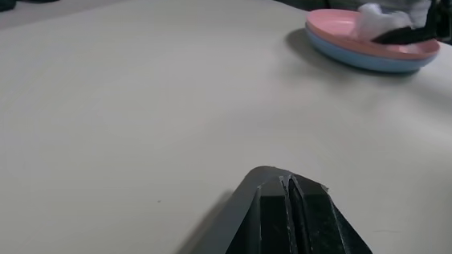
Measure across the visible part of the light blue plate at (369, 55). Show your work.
Physical size ≈ 14.2 cm
Opposite edges: (312, 43), (421, 66)
Size in the image = sqrt((421 - 312)^2 + (66 - 43)^2) = 111 px
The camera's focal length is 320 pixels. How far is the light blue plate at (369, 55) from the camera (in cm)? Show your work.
Depth = focal length * physical size / size in the image = 320 * 14.2 / 111 = 40.9 cm
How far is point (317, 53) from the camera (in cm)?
43.8
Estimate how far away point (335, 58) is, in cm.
41.6
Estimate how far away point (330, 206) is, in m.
0.07
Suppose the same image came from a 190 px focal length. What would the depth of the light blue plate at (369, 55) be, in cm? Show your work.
Depth = focal length * physical size / size in the image = 190 * 14.2 / 111 = 24.3 cm
